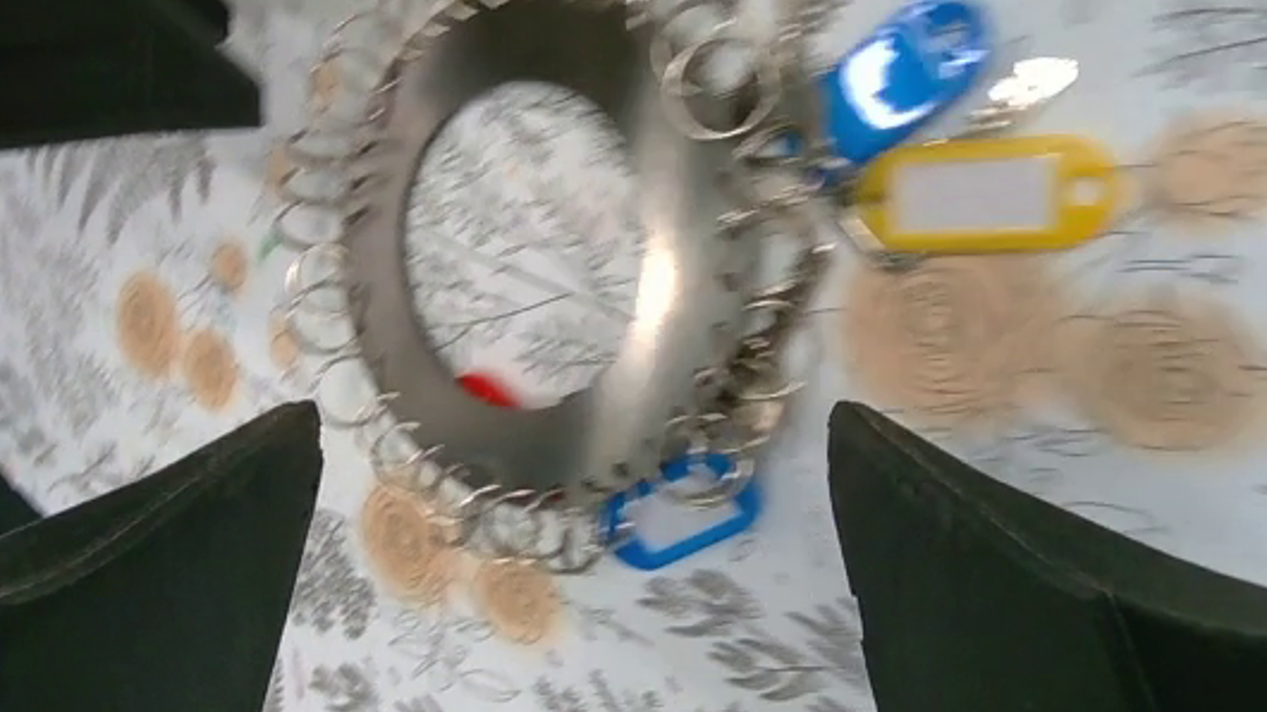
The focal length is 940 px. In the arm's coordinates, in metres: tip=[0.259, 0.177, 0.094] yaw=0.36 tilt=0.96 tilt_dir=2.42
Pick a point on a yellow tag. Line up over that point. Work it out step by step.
Yellow tag: at (1017, 194)
Where the gripper would land: (774, 364)
Error right in the picture: about 0.052 m
Error up in the picture: about 0.038 m
Picture right, in the arm's axes = (cos(yaw), sin(yaw)) = (cos(0.36), sin(0.36)) = (0.936, 0.352)
Picture up, in the arm's axes = (-sin(yaw), cos(yaw)) = (-0.352, 0.936)
Move = error right * picture right + error up * picture up = 0.052 * (0.936, 0.352) + 0.038 * (-0.352, 0.936) = (0.035, 0.054) m
Target = tip + move = (0.259, 0.177) + (0.035, 0.054) = (0.294, 0.231) m
Distance to move = sqrt(0.035^2 + 0.054^2) = 0.064 m
Lined up to begin with (within 0.02 m)? 0.064 >= 0.02, so no
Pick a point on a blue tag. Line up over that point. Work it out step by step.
Blue tag: at (921, 63)
Where the gripper would land: (774, 364)
Error right in the picture: about 0.034 m
Error up in the picture: about 0.065 m
Picture right, in the arm's axes = (cos(yaw), sin(yaw)) = (cos(0.36), sin(0.36)) = (0.936, 0.352)
Picture up, in the arm's axes = (-sin(yaw), cos(yaw)) = (-0.352, 0.936)
Move = error right * picture right + error up * picture up = 0.034 * (0.936, 0.352) + 0.065 * (-0.352, 0.936) = (0.009, 0.073) m
Target = tip + move = (0.259, 0.177) + (0.009, 0.073) = (0.268, 0.250) m
Distance to move = sqrt(0.009^2 + 0.073^2) = 0.074 m
Lined up to begin with (within 0.02 m)? 0.074 >= 0.02, so no
